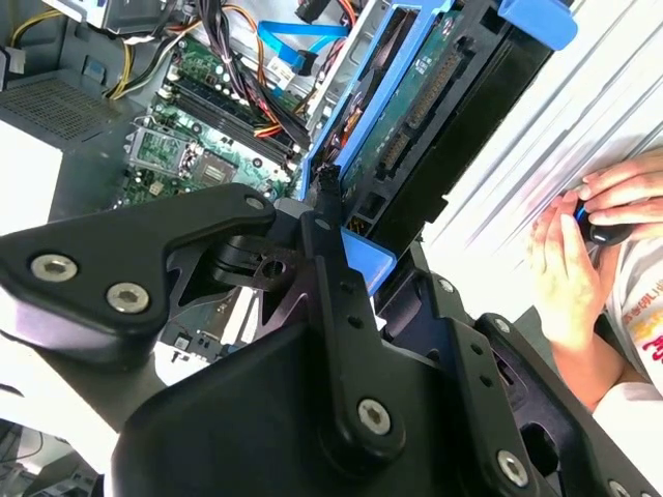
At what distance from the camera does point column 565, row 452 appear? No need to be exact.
9 centimeters
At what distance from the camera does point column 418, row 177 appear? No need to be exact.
12 centimeters
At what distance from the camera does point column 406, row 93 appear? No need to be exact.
12 centimeters
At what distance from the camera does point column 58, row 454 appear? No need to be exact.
212 centimeters
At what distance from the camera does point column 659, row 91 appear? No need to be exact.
42 centimeters
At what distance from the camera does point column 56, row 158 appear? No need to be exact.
33 centimeters
